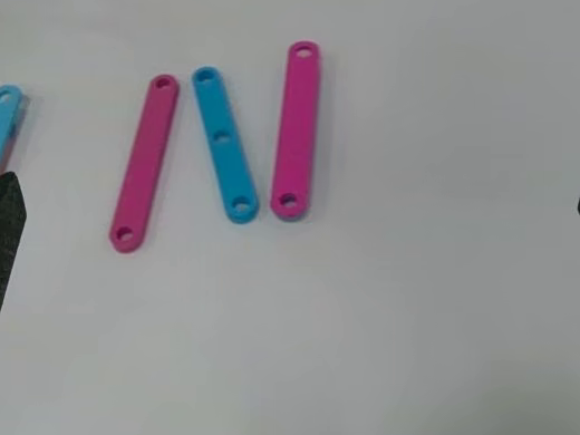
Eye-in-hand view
Give the 3D distance separating pixel (95, 387) and pixel (283, 127). Measure in millimetres.
=> 175 millimetres.
Does pixel (7, 190) appear deeper in the image than pixel (50, 283)?
=> No.
Which lies at a shorter distance from the camera: pixel (283, 127) or pixel (382, 313)?
=> Pixel (382, 313).
Camera-to-pixel (481, 255) range? Measure in millimetres.
=> 371 millimetres.
How far does the camera sit from pixel (415, 387)? Measure in millimetres.
=> 334 millimetres.
What is the depth value of pixel (95, 387)? Measure in millimetres.
=> 343 millimetres.
